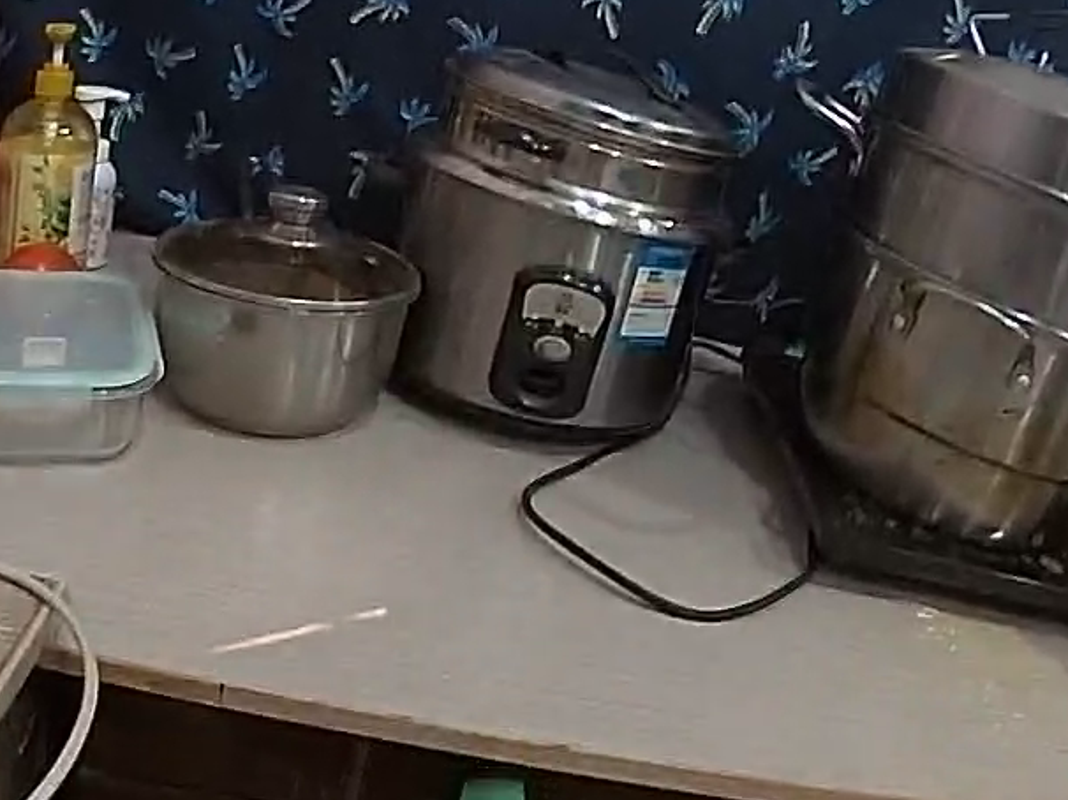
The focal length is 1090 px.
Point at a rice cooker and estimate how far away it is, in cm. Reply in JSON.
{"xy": [559, 238], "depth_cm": 70.8}
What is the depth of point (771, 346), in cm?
106.5
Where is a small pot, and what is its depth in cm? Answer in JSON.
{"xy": [284, 318], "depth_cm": 67.9}
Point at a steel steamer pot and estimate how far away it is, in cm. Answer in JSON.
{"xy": [1028, 261], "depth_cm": 62.2}
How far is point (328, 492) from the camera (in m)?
0.69
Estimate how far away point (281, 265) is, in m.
0.69
